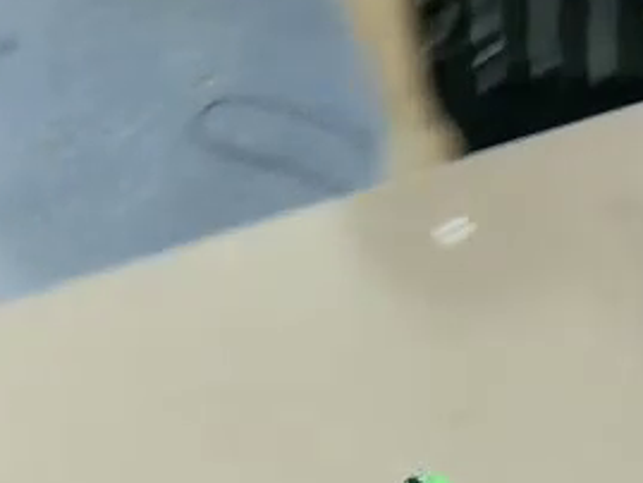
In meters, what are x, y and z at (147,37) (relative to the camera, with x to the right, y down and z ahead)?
(-0.410, -0.495, 2.013)

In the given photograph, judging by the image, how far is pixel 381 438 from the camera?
1.772 ft

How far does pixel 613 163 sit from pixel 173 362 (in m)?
0.365

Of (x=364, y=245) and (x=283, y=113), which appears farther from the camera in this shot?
(x=283, y=113)

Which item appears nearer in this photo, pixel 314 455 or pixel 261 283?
pixel 314 455

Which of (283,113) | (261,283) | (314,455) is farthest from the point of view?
(283,113)

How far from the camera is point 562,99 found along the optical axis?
2.447 feet

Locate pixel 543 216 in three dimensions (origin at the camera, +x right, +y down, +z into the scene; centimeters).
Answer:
(16.5, -1.9, 62.6)

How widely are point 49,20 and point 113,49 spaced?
23.0cm

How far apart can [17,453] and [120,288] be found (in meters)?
0.140

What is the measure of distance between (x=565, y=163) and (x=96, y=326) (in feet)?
1.219

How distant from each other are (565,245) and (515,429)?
14.7cm

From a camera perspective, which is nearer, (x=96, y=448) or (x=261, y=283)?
(x=96, y=448)

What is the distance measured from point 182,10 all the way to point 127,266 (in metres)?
1.562

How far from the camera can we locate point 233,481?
1.727ft

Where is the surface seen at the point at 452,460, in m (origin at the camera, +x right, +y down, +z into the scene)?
(0.085, 0.136, 0.530)

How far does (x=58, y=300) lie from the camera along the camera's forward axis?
1.983 feet

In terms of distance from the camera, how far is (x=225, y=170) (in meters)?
1.767

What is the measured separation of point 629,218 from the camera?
622 millimetres

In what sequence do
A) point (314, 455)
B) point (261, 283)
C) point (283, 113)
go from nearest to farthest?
1. point (314, 455)
2. point (261, 283)
3. point (283, 113)

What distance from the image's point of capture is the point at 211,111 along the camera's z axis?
1.860 m

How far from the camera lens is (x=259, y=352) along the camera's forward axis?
1.891 ft

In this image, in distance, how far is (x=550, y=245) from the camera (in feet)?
2.011
